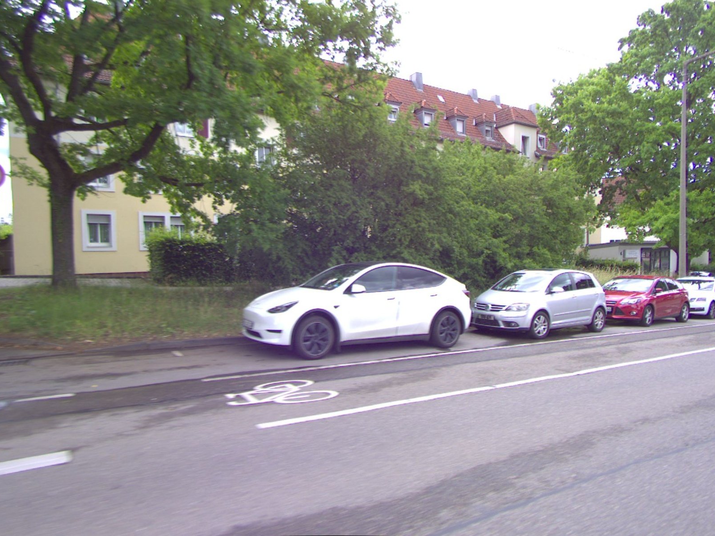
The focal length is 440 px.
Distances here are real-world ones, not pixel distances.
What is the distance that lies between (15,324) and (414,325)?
7.26 m

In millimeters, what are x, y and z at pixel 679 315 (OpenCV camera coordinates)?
(10592, 1486, 14958)

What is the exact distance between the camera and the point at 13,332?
24.5 ft

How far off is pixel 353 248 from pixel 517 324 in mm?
5066

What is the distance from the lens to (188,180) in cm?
1425

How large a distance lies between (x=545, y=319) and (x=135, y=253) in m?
19.4

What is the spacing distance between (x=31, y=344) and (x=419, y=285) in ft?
22.6

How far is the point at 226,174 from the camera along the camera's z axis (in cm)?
1117

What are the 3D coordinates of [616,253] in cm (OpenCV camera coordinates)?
(2410, -127, 4214)

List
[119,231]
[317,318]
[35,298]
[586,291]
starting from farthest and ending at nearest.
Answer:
[119,231] → [586,291] → [35,298] → [317,318]

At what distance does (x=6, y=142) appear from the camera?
18772 mm

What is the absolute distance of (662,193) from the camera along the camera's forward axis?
100 feet

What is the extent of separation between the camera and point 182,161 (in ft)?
40.3

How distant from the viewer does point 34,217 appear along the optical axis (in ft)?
63.7

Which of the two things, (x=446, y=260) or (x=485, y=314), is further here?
(x=446, y=260)

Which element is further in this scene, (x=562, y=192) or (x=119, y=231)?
(x=119, y=231)

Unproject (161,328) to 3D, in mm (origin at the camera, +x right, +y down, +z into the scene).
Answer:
(-3855, 1149, 8489)

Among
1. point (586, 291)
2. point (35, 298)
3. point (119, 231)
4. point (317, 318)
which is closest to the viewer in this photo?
point (317, 318)

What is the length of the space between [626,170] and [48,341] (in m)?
32.7

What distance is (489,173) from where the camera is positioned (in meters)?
16.1

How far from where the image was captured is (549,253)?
643 inches

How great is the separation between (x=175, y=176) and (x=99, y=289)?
3967 millimetres
